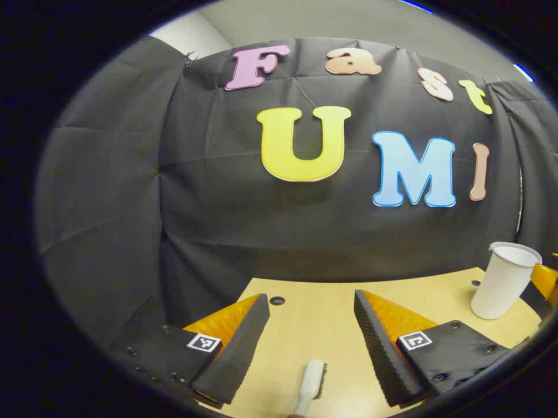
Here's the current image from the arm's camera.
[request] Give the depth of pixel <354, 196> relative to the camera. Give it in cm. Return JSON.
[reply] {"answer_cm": 64.6}
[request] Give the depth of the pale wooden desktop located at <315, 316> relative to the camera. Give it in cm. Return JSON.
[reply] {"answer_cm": 51.1}
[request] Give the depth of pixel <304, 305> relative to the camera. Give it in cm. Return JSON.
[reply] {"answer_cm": 57.8}
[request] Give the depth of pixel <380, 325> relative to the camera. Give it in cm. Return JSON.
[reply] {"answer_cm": 7.8}
